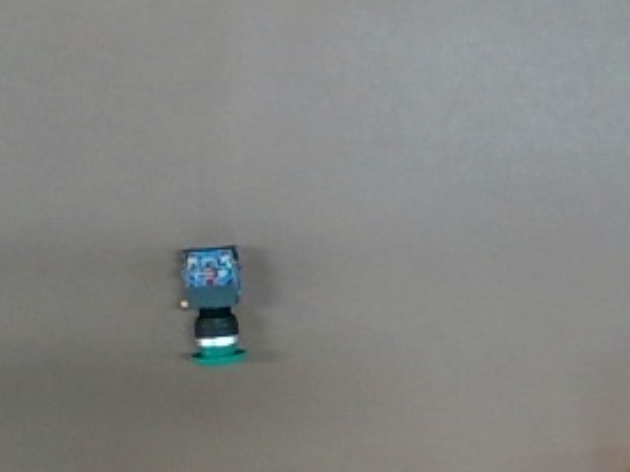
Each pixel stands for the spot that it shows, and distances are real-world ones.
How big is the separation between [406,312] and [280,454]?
13.4 centimetres

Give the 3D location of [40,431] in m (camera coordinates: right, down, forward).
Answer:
(-0.191, 0.137, 0.627)

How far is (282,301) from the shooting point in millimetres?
610

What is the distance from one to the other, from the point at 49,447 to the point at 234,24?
1.048 feet

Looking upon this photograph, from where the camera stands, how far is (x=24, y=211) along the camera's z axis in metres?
0.611

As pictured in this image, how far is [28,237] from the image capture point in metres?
0.613

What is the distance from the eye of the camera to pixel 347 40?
58.8 cm

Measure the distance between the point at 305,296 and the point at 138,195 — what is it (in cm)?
13.2

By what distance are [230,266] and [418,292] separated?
129 millimetres

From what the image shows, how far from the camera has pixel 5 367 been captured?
62.3 cm

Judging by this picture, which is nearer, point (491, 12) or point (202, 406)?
point (491, 12)

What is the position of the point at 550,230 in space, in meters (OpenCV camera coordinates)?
(0.161, -0.004, 0.596)

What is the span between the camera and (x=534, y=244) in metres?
0.598

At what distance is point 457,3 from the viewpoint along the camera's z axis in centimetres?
58.2

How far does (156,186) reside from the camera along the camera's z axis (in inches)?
23.83

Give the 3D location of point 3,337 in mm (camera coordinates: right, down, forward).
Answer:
(-214, 70, 621)

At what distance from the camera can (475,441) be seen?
0.615 m

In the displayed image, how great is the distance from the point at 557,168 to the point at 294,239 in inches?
7.26

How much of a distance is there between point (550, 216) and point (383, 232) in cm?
11.4
